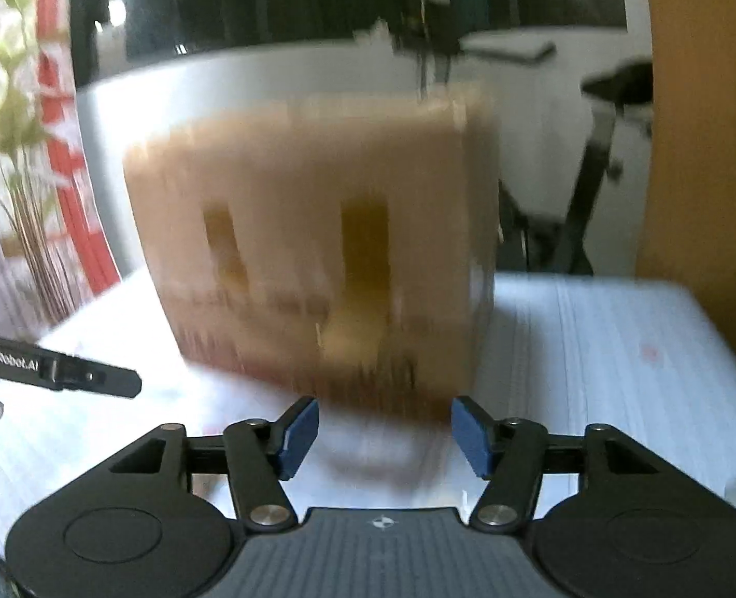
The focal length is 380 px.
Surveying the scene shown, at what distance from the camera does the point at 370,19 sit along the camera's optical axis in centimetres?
130.3

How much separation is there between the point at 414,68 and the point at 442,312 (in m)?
1.386

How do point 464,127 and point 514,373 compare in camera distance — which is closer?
point 464,127

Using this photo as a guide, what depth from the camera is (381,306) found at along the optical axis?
236mm

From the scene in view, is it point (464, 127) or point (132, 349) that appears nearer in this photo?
point (464, 127)

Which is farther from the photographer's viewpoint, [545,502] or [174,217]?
[174,217]

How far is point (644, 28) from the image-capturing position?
649 millimetres

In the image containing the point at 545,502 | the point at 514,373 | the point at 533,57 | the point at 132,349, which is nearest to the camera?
the point at 545,502

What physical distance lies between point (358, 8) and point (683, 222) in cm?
146.5

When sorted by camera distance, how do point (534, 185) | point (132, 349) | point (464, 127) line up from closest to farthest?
point (464, 127) → point (132, 349) → point (534, 185)

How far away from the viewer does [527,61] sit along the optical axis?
1001 mm

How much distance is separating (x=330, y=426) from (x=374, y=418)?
35 mm

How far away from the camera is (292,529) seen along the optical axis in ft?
0.178

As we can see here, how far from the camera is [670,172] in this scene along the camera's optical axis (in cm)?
38.6

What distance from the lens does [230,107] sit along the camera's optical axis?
1.141 metres

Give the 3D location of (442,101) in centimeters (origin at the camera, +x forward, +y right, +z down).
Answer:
(17.2, 3.6, -9.8)

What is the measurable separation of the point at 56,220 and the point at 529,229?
3.861 feet

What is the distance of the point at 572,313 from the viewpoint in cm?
38.3

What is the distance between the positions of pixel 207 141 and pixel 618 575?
27.1 centimetres

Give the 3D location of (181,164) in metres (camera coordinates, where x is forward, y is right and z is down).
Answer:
(0.239, -0.132, -0.095)

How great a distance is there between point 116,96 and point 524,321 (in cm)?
125.8

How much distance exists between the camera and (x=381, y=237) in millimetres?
213

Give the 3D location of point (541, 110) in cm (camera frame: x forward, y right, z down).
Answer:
(105.2, 55.4, -61.4)
